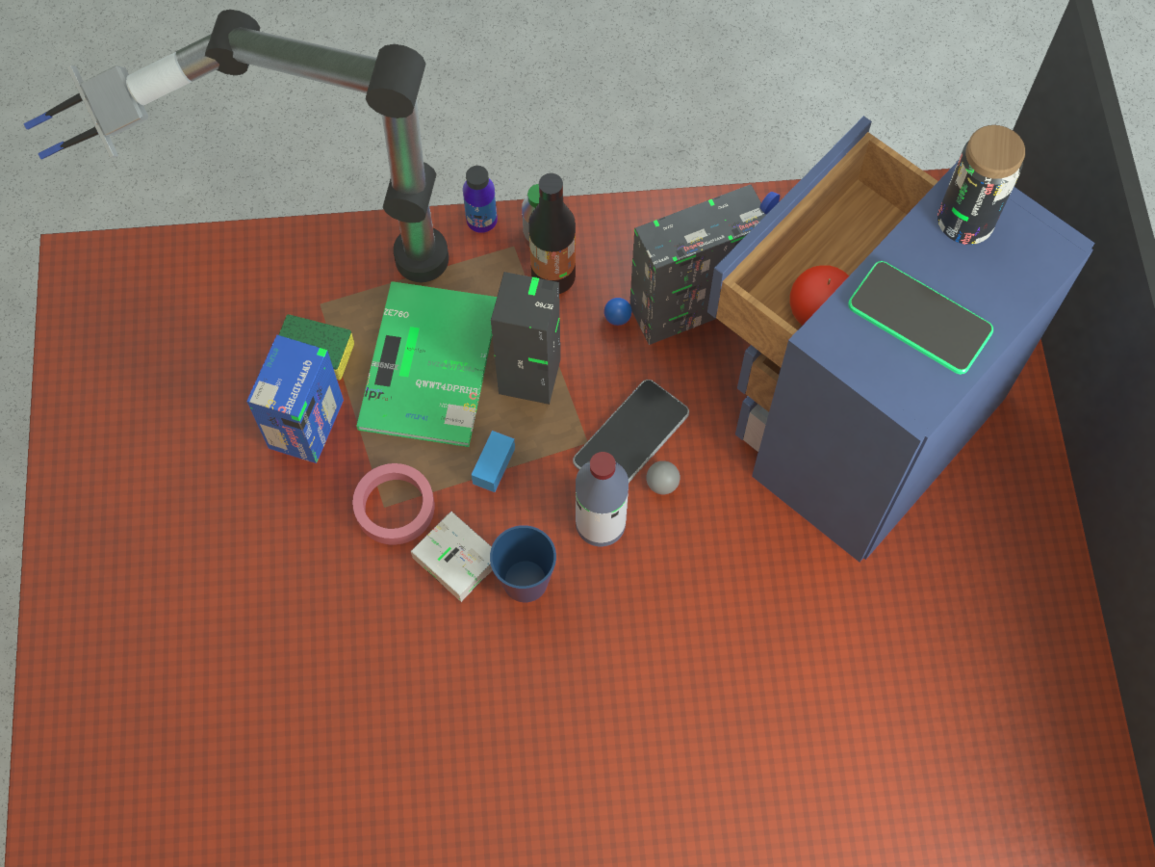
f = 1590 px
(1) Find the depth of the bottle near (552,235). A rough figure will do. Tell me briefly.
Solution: The bottle near (552,235) appears at a camera distance of 2.0 meters.
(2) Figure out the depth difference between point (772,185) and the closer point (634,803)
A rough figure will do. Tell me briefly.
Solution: The additional distance from the camera to point (772,185), beyond point (634,803), is 0.3 meters.
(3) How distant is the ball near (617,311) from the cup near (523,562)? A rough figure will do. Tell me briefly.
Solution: The distance of the cup near (523,562) from the ball near (617,311) is about 0.4 meters.
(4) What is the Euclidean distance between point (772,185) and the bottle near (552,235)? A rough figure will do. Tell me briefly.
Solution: The Euclidean distance from point (772,185) to the bottle near (552,235) measures 0.4 meters.
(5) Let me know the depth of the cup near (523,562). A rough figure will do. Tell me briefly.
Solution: The cup near (523,562) lies at roughly 2.0 meters from the camera.
